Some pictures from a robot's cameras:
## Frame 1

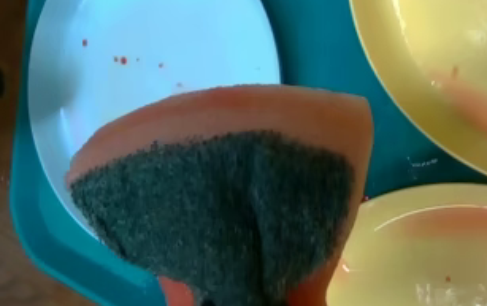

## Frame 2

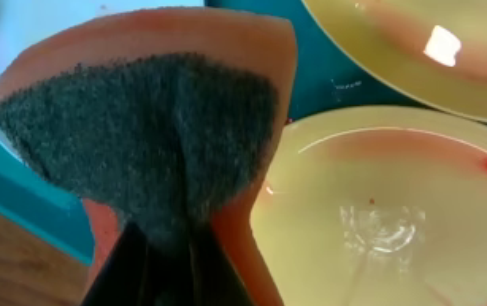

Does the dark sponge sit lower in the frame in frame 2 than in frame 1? no
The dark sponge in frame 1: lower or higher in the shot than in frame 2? lower
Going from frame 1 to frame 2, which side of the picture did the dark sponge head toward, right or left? left
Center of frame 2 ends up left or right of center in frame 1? right
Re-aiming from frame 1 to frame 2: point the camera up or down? down
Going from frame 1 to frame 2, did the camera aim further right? yes
